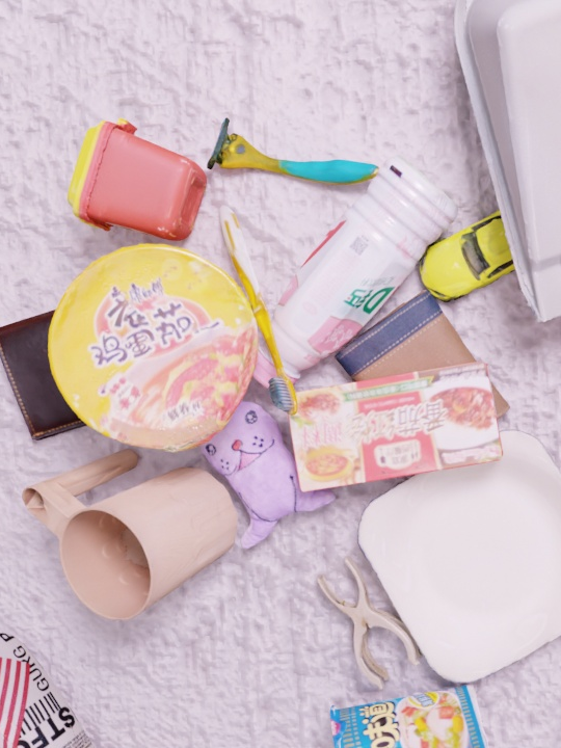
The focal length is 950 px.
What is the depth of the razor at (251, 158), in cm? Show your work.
Opposite edges: (220, 129), (373, 177)
Actual size parallel to the image plane ≈ 12.3 cm
Apparent size = √((373 − 220)² + (177 − 129)²) = 160 px
Distance = focal length × actual size ÷ apparent size = 950 × 12.3 ÷ 160 = 73.0 cm
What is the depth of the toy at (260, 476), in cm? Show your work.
Opposite edges: (242, 401), (306, 511)
Actual size parallel to the image plane ≈ 9.8 cm
Apparent size = √((306 − 242)² + (511 − 401)²) = 127 px
Distance = focal length × actual size ÷ apparent size = 950 × 9.8 ÷ 127 = 73.3 cm
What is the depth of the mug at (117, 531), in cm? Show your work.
Opposite edges: (64, 575), (224, 486)
Actual size parallel to the image plane ≈ 13.6 cm
Apparent size = √((224 − 64)² + (575 − 486)²) = 183 px
Distance = focal length × actual size ÷ apparent size = 950 × 13.6 ÷ 183 = 70.6 cm
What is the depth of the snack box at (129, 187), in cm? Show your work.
Opposite edges: (76, 163), (202, 201)
Actual size parallel to the image plane ≈ 9.8 cm
Apparent size = √((202 − 76)² + (201 − 163)²) = 132 px
Distance = focal length × actual size ÷ apparent size = 950 × 9.8 ÷ 132 = 70.5 cm
